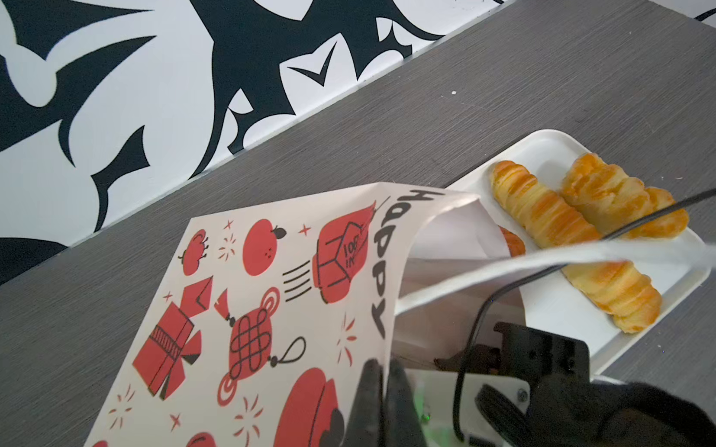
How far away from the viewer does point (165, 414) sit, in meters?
0.187 meters

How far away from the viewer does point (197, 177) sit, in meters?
0.475 meters

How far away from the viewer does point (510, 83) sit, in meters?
0.424 meters

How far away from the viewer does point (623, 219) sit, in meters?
0.271 meters

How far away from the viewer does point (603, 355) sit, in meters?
0.254 meters

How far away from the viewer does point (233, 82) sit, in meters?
0.414 meters

